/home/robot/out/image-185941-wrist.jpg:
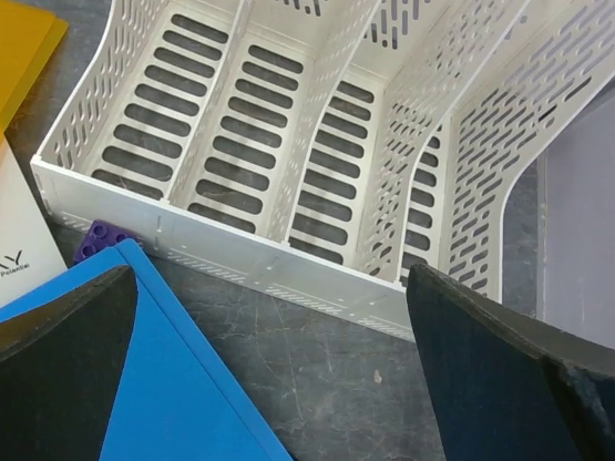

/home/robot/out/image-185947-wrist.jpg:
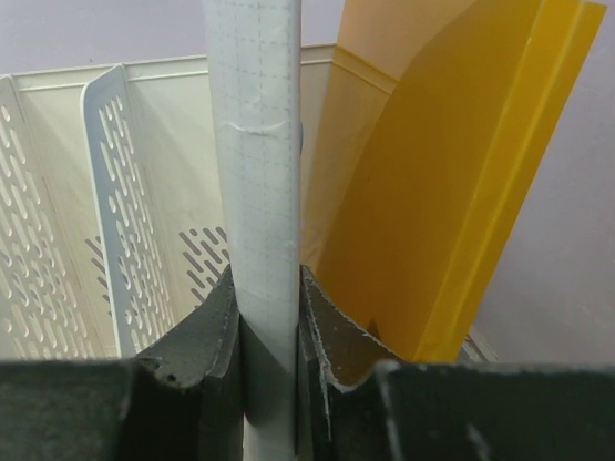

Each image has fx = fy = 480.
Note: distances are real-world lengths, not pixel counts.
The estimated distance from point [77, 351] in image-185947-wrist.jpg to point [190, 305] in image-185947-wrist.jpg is 10.0 centimeters.
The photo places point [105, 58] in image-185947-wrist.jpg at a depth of 40.5 centimeters.
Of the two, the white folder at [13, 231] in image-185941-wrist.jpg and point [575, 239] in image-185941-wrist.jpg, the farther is point [575, 239] in image-185941-wrist.jpg.
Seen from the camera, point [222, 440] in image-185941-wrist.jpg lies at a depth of 29.5 centimeters.
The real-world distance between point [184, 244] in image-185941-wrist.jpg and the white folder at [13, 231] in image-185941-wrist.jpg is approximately 11.2 centimeters.
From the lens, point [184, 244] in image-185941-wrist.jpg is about 33.0 centimeters away.
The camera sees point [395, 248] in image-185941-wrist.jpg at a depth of 34.4 centimeters.
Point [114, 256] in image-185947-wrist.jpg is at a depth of 27.7 centimeters.
